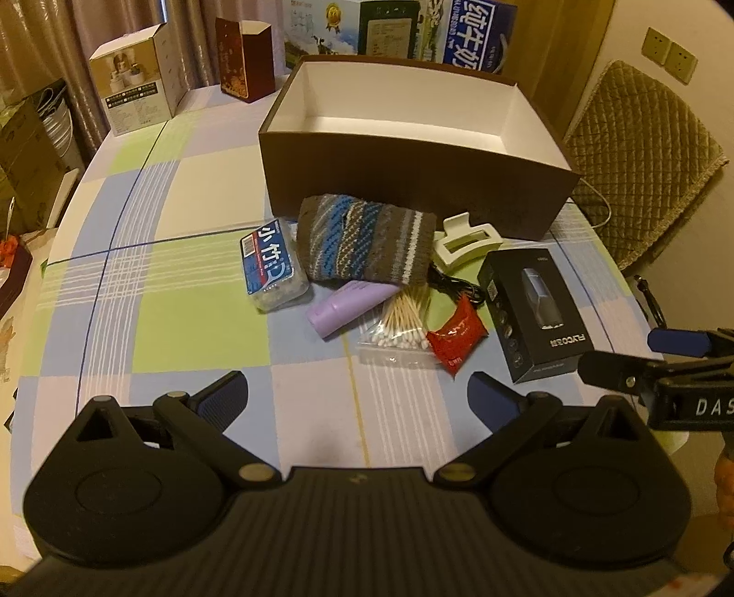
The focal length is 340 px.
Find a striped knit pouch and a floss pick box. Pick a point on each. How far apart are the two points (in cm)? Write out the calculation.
Striped knit pouch: at (364, 243), depth ≈ 31.4 cm
Floss pick box: at (271, 266), depth ≈ 30.9 cm
Gap across the image ≈ 8.8 cm
Depth gap = 31.4 − 30.9 = 0.5 cm
Distance = √(gap across the image² + depth gap²) = √(8.8² + 0.5²) = 8.8 cm
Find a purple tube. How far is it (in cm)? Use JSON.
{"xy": [344, 307], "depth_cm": 30.0}
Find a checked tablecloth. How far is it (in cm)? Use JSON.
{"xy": [183, 321], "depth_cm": 31.3}
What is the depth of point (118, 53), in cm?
36.5
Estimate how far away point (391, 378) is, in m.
0.294
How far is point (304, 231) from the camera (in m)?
0.339
